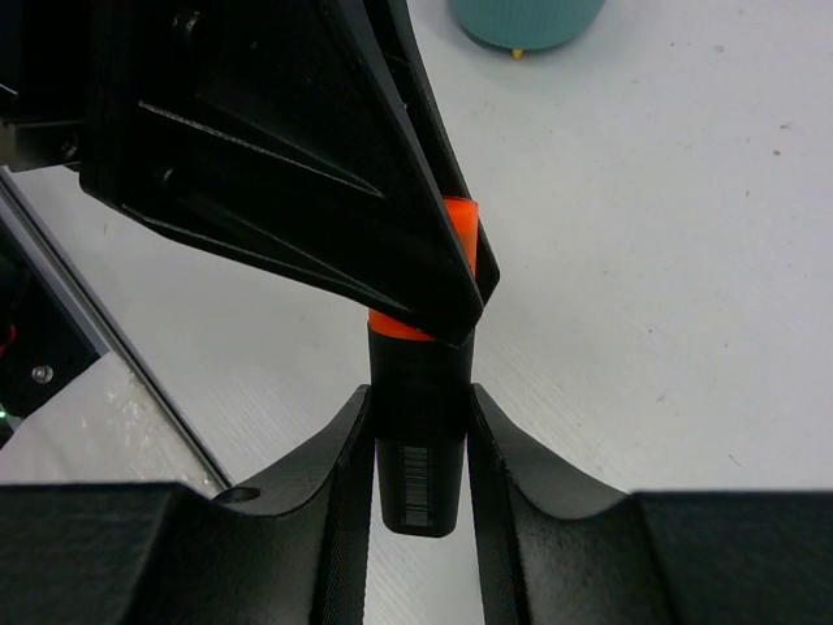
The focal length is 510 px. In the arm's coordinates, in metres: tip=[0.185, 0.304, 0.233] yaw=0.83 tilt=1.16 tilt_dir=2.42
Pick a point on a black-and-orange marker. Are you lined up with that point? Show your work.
Black-and-orange marker: at (419, 444)
Where the gripper would land if lowered straight down: (421, 382)
Gap right in the picture ≈ 0.001 m
Gap up in the picture ≈ -0.018 m
Picture right, in the arm's axes = (cos(yaw), sin(yaw)) = (cos(0.83), sin(0.83)) = (0.675, 0.738)
Picture up, in the arm's axes = (-sin(yaw), cos(yaw)) = (-0.738, 0.675)
Move = gap right · picture right + gap up · picture up = 0.001 · (0.675, 0.738) + (-0.018) · (-0.738, 0.675) = (0.014, -0.011) m
New position = tip + move = (0.185, 0.304) + (0.014, -0.011) = (0.199, 0.293) m
Distance to move = √(0.014² + (-0.011)²) = 0.018 m
Lined up (within 0.02 m)? 0.018 < 0.02, so yes
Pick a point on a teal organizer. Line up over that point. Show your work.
Teal organizer: at (527, 20)
Where the gripper would land if lowered straight down: (421, 382)
Gap right in the picture ≈ 0.071 m
Gap up in the picture ≈ 0.313 m
Picture right, in the arm's axes = (cos(yaw), sin(yaw)) = (cos(0.83), sin(0.83)) = (0.675, 0.738)
Picture up, in the arm's axes = (-sin(yaw), cos(yaw)) = (-0.738, 0.675)
Move = gap right · picture right + gap up · picture up = 0.071 · (0.675, 0.738) + 0.313 · (-0.738, 0.675) = (-0.183, 0.264) m
New position = tip + move = (0.185, 0.304) + (-0.183, 0.264) = (0.002, 0.568) m
Distance to move = √((-0.183)² + 0.264²) = 0.321 m
Lined up to begin with (within 0.02 m)? 0.321 ≥ 0.02, so no
